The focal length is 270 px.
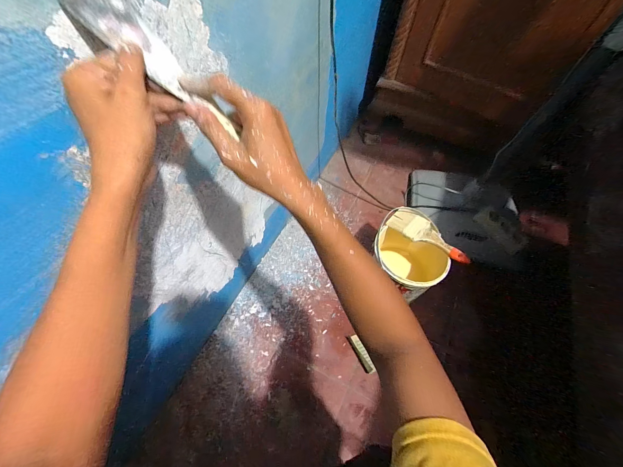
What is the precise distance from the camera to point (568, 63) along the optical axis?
63.5 cm

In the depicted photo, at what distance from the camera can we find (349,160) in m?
1.08

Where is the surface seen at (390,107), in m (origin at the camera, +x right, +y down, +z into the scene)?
(0.318, -0.507, 1.067)

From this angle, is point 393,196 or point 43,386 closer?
point 43,386

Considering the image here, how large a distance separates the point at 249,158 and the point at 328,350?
0.59 m

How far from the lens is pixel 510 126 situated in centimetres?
76.0

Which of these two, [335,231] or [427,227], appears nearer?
[335,231]

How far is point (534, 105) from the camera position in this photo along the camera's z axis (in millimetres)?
692

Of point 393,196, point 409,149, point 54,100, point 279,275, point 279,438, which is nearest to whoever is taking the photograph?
point 54,100

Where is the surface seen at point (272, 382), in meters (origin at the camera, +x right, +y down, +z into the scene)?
(-0.096, 0.367, 0.655)

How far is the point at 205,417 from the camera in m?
0.61

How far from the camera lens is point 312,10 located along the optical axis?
1.728 feet

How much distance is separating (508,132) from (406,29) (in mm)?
449

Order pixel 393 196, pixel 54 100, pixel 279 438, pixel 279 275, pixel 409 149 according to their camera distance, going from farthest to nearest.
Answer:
pixel 409 149 > pixel 393 196 > pixel 279 275 > pixel 279 438 > pixel 54 100

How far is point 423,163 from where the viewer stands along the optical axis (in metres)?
1.06

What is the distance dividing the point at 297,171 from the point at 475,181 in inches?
33.41

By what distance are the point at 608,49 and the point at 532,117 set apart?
17.9 cm

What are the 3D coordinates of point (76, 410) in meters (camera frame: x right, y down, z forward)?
(-0.181, 0.136, 0.205)

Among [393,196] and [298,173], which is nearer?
[298,173]

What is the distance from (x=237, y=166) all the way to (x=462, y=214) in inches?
36.13

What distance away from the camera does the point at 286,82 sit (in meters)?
0.54

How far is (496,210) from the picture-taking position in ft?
2.62

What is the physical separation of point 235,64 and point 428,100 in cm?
84.8
